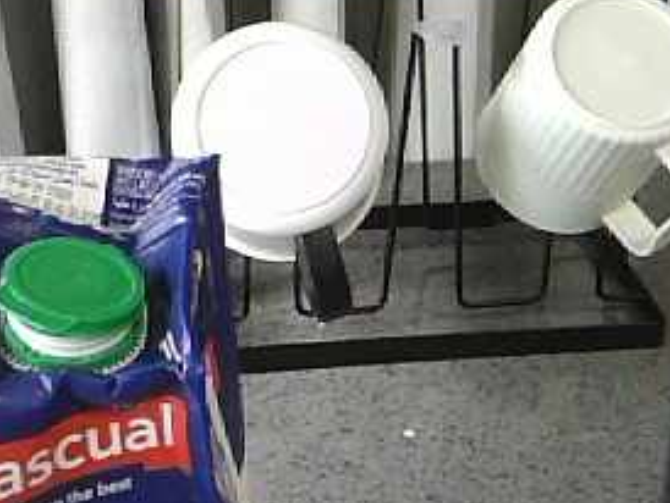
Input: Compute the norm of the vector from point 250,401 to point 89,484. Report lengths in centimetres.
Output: 27.2 centimetres.
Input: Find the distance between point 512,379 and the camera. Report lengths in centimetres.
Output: 54.5 centimetres.
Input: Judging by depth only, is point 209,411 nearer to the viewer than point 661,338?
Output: Yep.
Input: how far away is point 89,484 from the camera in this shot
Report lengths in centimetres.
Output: 26.1 centimetres.
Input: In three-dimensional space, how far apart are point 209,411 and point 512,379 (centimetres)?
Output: 31.1 centimetres.
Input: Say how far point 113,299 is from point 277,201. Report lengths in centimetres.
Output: 20.8 centimetres.
